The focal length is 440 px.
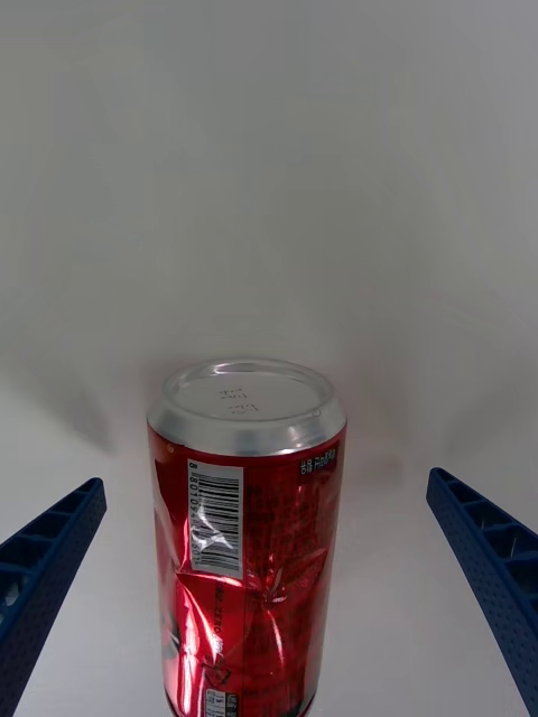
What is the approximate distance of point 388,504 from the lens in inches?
6.04

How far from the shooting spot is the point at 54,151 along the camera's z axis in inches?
5.04

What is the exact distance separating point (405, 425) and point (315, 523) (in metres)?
0.05

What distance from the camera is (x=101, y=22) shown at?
0.383ft

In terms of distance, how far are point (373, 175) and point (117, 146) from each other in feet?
0.24

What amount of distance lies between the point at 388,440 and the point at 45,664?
187 mm

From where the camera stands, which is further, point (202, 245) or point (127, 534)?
point (127, 534)

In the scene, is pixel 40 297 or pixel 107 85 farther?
pixel 40 297

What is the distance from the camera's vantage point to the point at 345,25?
0.365 ft

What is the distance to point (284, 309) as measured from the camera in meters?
0.14

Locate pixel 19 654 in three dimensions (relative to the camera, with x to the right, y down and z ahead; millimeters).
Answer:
(-49, 59, 87)

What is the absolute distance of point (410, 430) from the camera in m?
0.14

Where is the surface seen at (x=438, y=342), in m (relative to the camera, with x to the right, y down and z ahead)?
(0.053, -0.006, 0.134)

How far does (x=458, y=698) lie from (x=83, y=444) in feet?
0.60

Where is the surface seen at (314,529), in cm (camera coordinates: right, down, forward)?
(1.2, 4.1, 10.8)

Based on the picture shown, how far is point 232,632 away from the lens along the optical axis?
11.0 centimetres

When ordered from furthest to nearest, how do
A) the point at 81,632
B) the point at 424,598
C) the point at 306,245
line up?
the point at 81,632 → the point at 424,598 → the point at 306,245

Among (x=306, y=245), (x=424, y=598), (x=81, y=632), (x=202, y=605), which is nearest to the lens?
(x=202, y=605)

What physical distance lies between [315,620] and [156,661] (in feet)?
0.36

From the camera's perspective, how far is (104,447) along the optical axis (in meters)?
0.16

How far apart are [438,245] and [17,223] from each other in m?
0.13

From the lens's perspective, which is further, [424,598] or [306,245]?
[424,598]

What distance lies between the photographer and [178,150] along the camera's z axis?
125 mm
